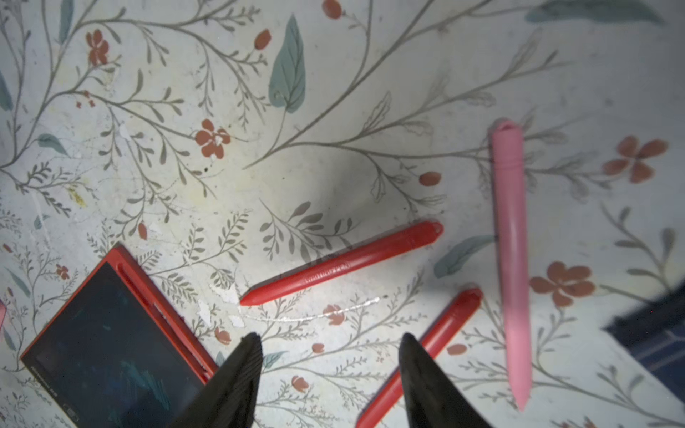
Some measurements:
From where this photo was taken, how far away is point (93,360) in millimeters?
200 millimetres

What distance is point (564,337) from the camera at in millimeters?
98 millimetres

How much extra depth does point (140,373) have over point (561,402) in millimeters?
80 millimetres

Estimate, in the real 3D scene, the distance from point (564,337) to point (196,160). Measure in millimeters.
183 millimetres

